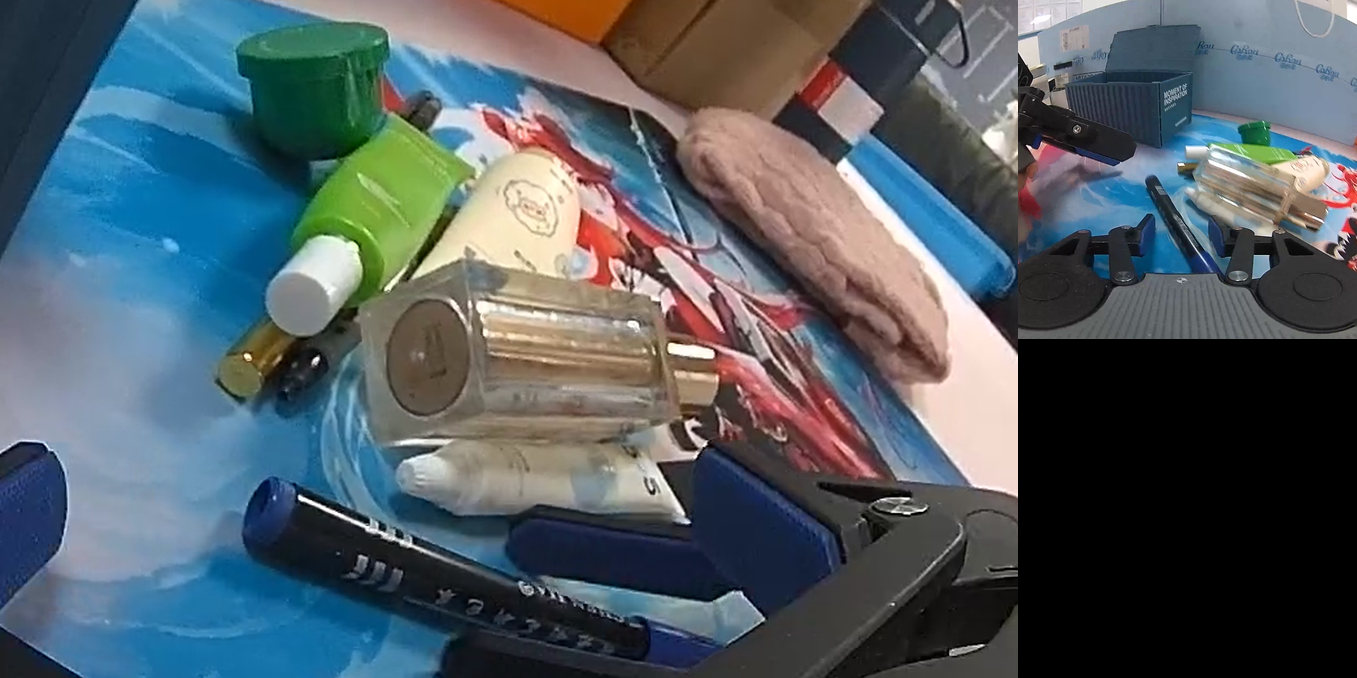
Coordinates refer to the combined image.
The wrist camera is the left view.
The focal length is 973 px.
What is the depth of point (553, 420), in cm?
23.7
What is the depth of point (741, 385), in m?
0.400
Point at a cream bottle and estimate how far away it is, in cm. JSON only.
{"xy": [518, 214], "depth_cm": 31.5}
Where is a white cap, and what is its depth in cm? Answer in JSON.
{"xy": [316, 285], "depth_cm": 21.1}
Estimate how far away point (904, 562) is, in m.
0.081
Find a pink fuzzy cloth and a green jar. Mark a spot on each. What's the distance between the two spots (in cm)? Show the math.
Pink fuzzy cloth: at (824, 240), depth ≈ 55.4 cm
Green jar: at (313, 85), depth ≈ 28.4 cm
Difference in the image plane ≈ 29.6 cm
Depth difference = 55.4 - 28.4 = 27.0 cm
Straight-line distance = √(difference in the image plane² + depth difference²) = √(29.6² + 27.0²) = 40.1 cm
